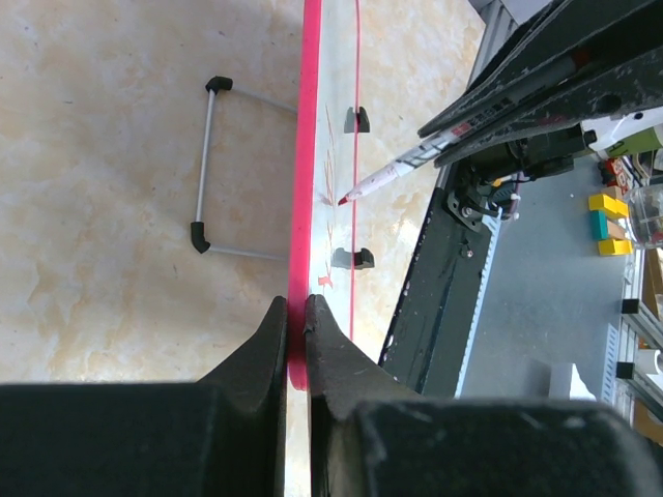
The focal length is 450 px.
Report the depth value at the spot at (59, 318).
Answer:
28.8cm.
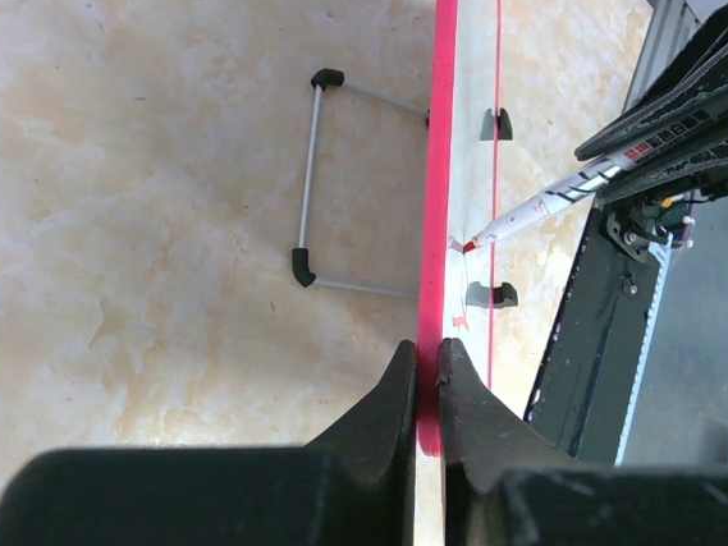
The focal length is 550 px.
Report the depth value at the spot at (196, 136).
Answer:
35.3cm.
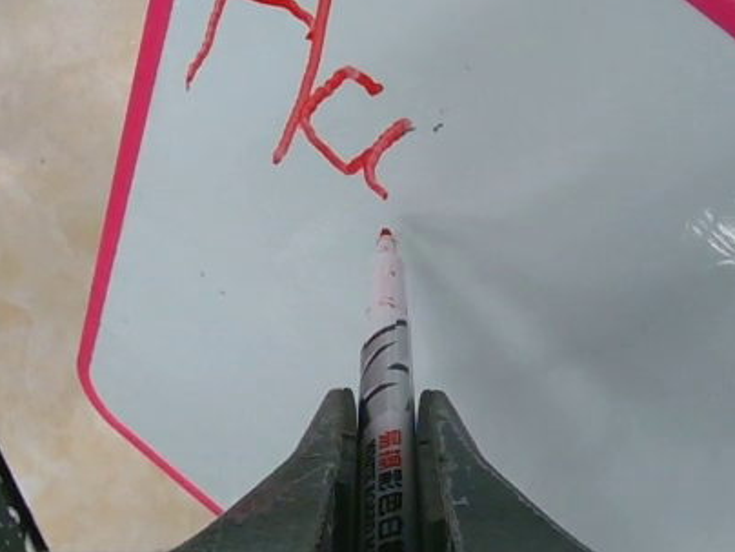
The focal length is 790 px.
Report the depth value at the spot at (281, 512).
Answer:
8.7cm.
